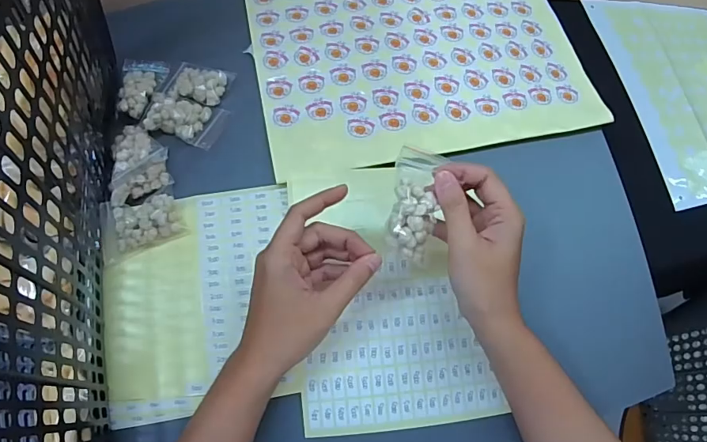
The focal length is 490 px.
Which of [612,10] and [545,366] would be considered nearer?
[545,366]

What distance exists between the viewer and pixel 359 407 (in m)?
0.35

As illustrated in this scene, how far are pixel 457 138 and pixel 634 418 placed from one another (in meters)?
0.72

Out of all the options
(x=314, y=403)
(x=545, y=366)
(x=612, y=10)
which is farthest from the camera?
(x=612, y=10)

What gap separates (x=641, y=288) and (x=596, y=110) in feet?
0.58

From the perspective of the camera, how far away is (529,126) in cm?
42.5

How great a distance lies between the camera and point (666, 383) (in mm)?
357

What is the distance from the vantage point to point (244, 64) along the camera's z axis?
0.45m

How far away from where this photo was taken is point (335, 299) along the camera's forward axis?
0.31m

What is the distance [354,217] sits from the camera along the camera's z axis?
0.39m

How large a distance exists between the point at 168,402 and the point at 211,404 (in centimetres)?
6.8

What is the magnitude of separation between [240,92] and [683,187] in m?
0.52

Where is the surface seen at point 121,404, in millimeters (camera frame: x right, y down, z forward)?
(-186, 147, 340)

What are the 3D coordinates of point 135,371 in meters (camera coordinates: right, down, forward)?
(-0.177, 0.122, 0.354)

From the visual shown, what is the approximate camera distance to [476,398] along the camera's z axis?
351mm

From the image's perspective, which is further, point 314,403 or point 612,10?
point 612,10

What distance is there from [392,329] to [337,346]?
0.145 ft

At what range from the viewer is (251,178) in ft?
1.33

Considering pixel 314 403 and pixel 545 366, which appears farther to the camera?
pixel 314 403

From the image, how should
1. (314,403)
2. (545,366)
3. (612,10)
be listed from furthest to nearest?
(612,10)
(314,403)
(545,366)

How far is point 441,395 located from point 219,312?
183 mm

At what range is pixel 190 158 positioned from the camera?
413 mm

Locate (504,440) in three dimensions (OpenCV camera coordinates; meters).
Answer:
(0.119, 0.173, 0.344)
